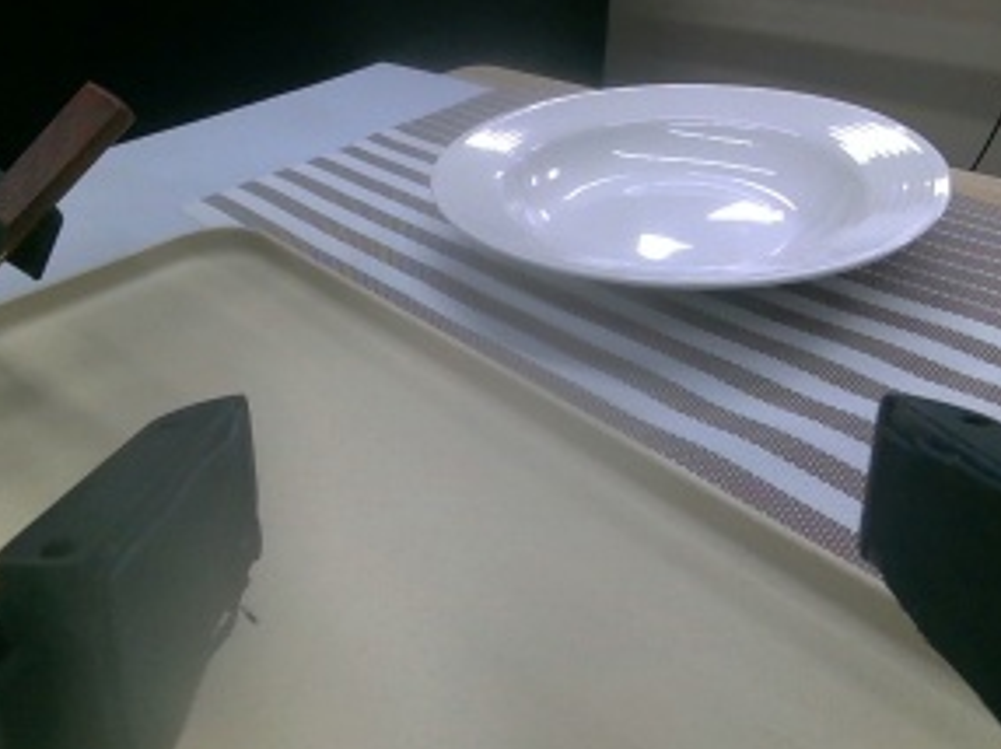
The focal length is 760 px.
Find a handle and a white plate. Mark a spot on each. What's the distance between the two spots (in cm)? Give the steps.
Handle: pixel (92, 117), depth: about 21.8 cm
White plate: pixel (666, 183), depth: about 37.4 cm
Gap in the image plane: about 20.2 cm
Depth gap = 37.4 - 21.8 = 15.6 cm
Straight-line distance = sqrt(gap in the image plane^2 + depth gap^2) = sqrt(20.2^2 + 15.6^2) = 25.5 cm
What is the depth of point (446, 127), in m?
0.480
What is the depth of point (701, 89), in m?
0.402
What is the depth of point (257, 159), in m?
0.460
